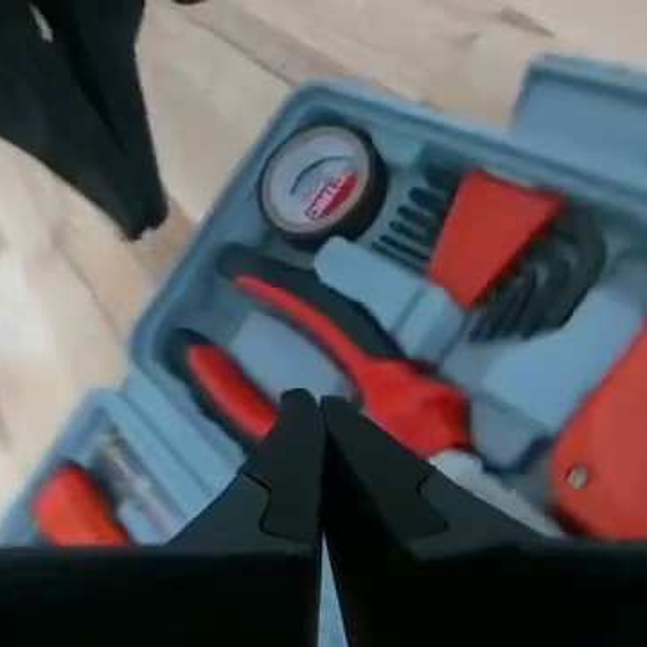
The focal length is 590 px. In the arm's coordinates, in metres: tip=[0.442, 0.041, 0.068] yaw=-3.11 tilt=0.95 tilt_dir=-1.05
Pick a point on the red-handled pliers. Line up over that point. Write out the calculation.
Red-handled pliers: pixel (417, 407)
Spot straight below the gripper: (443, 482)
Gap right in the image: about 0.004 m
Gap up in the image: about 0.014 m
Image right, in the arm's axes = (cos(yaw), sin(yaw)) = (cos(-3.11), sin(-3.11)) = (-1.000, -0.032)
Image up, in the arm's axes = (-sin(yaw), cos(yaw)) = (0.032, -1.000)
Move = gap right * image right + gap up * image up = 0.004 * (-1.000, -0.032) + 0.014 * (0.032, -1.000) = (-0.004, -0.014) m
Target = tip + move = (0.442, 0.041) + (-0.004, -0.014) = (0.438, 0.027) m
Distance to move = sqrt((-0.004)^2 + (-0.014)^2) = 0.015 m
Lined up to begin with (within 0.02 m)? 0.015 < 0.02, so yes
